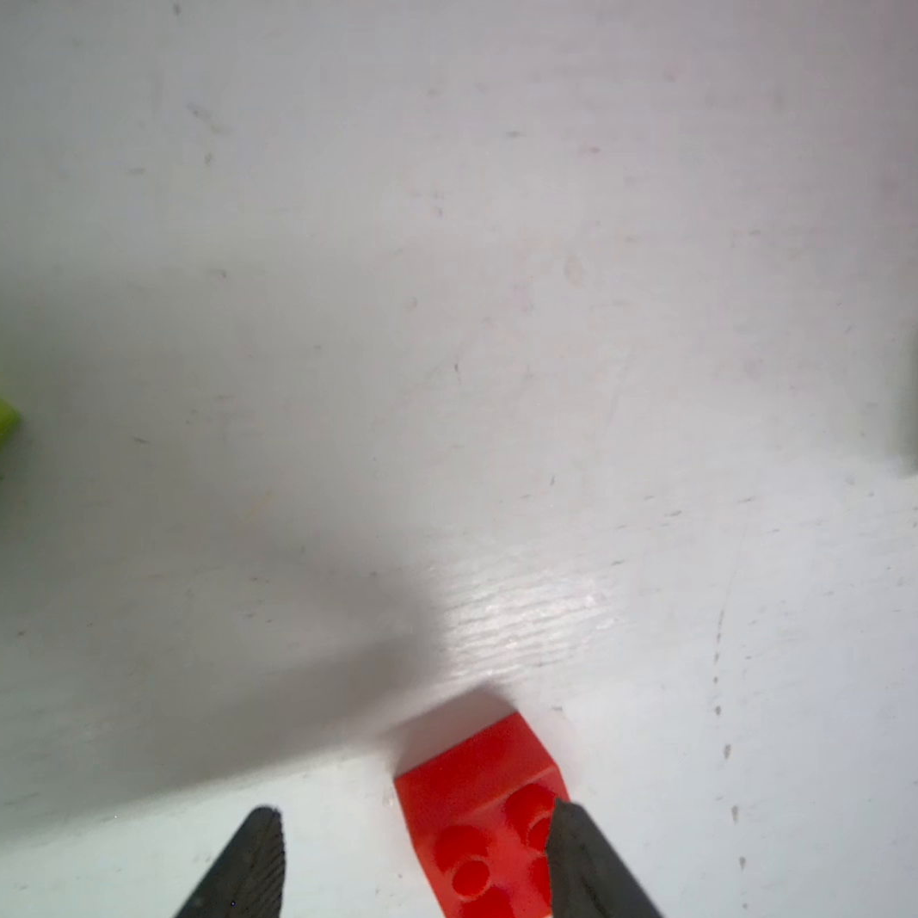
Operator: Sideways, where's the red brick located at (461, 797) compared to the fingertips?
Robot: 0.8 cm right to line up with the red brick located at (461, 797).
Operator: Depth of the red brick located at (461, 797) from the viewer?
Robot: I'd estimate 11.5 cm.
